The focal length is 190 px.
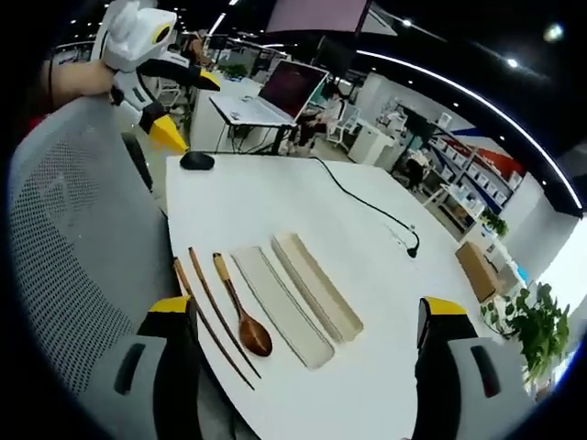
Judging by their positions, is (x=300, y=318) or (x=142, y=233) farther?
(x=300, y=318)

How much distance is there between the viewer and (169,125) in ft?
0.504

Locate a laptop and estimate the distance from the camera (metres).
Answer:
[275,96], 0.748 metres

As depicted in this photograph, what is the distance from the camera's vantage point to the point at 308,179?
0.649 metres

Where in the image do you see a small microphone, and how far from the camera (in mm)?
[413, 250], 551 mm

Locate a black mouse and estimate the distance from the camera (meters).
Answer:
(195, 161), 0.447 meters

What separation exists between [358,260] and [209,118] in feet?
6.910

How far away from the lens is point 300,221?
0.466 m

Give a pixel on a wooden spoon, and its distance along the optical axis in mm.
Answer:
(240, 312), 247 mm

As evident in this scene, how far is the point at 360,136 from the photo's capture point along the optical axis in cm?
372.8

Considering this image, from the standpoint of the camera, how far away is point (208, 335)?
0.668 feet

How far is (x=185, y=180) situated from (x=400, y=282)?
602 mm

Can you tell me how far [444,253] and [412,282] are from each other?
39.4cm

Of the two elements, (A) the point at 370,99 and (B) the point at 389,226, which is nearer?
(B) the point at 389,226

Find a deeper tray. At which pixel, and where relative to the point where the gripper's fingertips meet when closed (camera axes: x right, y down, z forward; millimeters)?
(316, 298), offset (13, 89, 185)

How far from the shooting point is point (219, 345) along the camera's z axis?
0.657ft

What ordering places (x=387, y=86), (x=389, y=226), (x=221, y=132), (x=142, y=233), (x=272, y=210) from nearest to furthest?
1. (x=142, y=233)
2. (x=272, y=210)
3. (x=389, y=226)
4. (x=221, y=132)
5. (x=387, y=86)

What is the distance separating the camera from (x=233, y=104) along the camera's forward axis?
666 millimetres

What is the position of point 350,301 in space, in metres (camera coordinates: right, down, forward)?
(0.093, 0.167, 0.342)

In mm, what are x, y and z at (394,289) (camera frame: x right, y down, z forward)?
(224, 181, 410)

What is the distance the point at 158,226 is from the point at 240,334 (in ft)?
0.753

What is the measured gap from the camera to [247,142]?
233.0cm

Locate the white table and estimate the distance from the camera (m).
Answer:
(275, 211), 0.458 m
